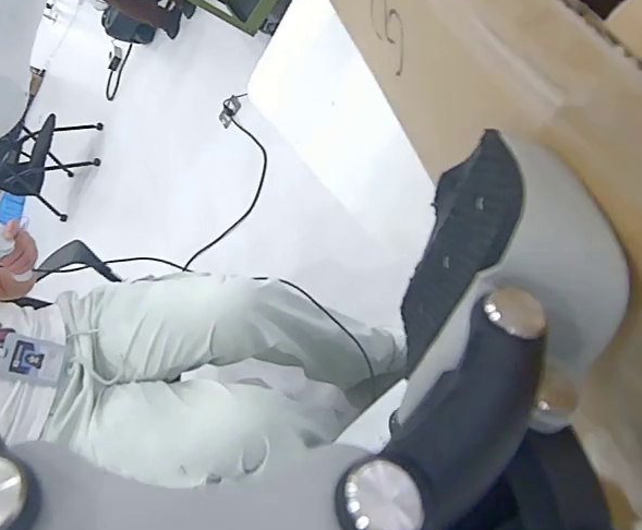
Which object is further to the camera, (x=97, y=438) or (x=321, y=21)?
(x=97, y=438)

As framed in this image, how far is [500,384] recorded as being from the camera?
0.248 ft

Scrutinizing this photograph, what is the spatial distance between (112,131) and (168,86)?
0.731 m

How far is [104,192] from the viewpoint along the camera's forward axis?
2.896 meters

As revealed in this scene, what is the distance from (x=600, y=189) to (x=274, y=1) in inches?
75.26

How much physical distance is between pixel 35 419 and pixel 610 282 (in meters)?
0.897

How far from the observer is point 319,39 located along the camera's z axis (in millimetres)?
565

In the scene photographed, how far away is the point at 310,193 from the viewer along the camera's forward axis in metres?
1.546

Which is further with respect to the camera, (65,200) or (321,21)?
(65,200)

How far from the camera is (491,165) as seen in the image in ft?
0.314

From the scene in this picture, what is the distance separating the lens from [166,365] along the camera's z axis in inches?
33.79

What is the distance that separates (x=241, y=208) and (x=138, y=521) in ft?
5.758

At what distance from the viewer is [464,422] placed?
0.073 m

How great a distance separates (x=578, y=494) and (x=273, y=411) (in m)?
0.737

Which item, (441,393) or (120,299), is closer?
(441,393)

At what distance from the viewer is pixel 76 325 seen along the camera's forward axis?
870 mm

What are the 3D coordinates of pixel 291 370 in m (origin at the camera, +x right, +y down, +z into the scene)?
(-0.059, 0.168, 0.909)

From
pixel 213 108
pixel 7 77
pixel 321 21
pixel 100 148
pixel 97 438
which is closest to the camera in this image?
pixel 7 77

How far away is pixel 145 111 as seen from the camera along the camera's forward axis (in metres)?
2.754

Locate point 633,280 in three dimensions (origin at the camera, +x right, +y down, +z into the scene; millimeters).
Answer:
(48, 2, 92)

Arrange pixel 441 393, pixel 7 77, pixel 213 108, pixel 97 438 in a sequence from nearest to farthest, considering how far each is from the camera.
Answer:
pixel 441 393 → pixel 7 77 → pixel 97 438 → pixel 213 108

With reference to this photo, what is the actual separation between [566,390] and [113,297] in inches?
35.70

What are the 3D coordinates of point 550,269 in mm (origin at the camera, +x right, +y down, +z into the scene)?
(33, 0, 86)
